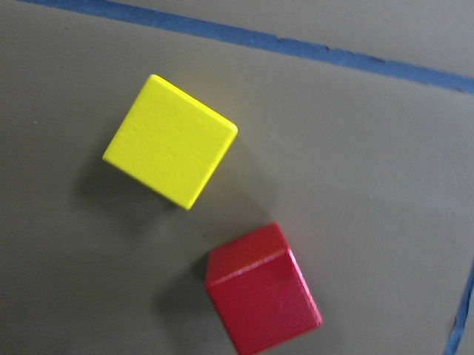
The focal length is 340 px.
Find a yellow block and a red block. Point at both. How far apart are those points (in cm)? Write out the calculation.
Yellow block: pixel (170, 143), depth ≈ 16.9 cm
Red block: pixel (255, 285), depth ≈ 18.0 cm
Offset in the image plane ≈ 8.4 cm
Depth offset = 18.0 - 16.9 = 1.1 cm
Straight-line distance = sqrt(offset in the image plane^2 + depth offset^2) = sqrt(8.4^2 + 1.1^2) = 8.5 cm
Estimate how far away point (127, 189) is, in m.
0.220
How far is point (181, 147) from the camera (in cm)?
16.9
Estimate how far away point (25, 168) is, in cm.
21.5
